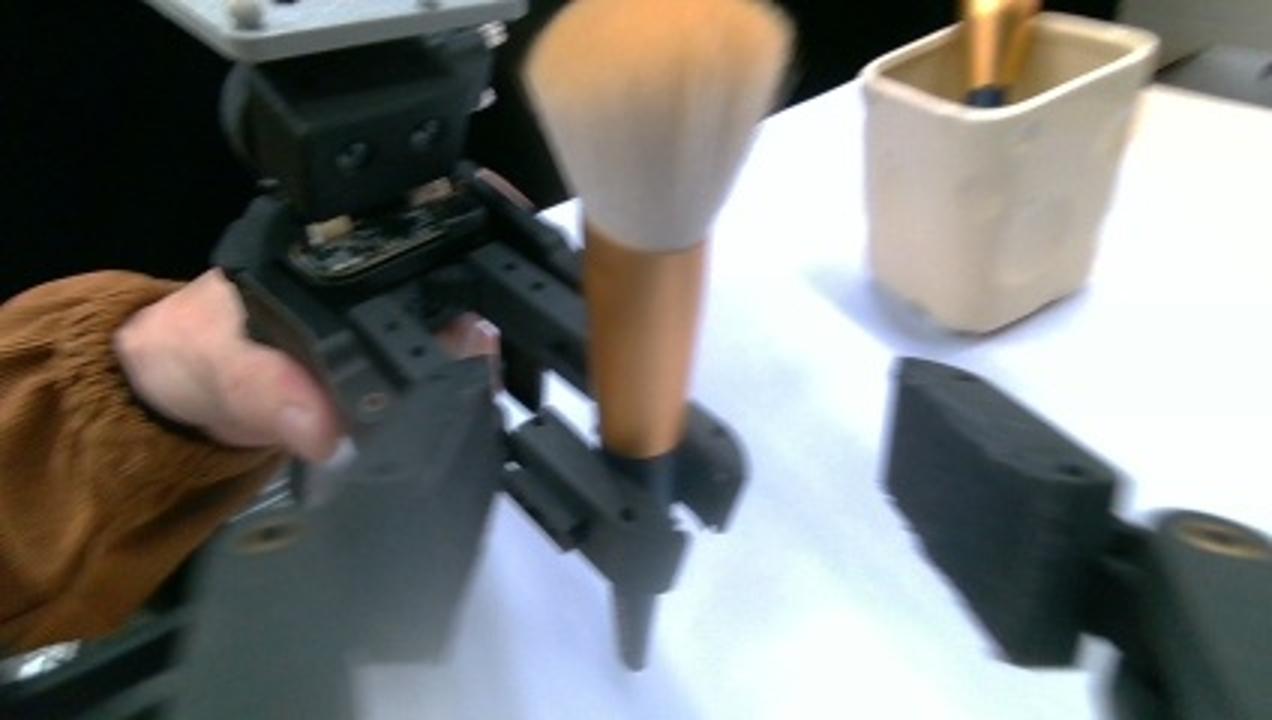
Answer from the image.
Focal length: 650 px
Which is it in the photo: is the copper ferrule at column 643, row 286 to the left or to the right of the cup?
Answer: left
With fingers that open to 4.3 centimetres, is the copper ferrule narrow enough for the gripper to close around it?
Answer: yes
hey, quick one: if someone slid the copper ferrule over to the cup, would it be getting closer to the camera or farther from it?
Answer: farther
